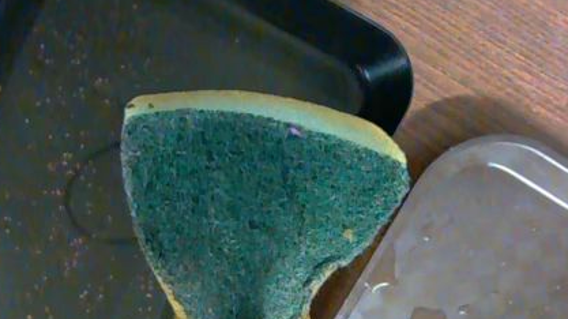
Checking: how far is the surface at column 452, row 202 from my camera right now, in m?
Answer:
0.236 meters
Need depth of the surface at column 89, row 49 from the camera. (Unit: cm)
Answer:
20.5 centimeters
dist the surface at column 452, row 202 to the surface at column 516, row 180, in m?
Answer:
0.036 meters
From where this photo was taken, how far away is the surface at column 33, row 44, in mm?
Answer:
201 millimeters
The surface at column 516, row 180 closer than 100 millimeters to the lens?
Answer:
no
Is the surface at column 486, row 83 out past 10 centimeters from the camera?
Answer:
yes
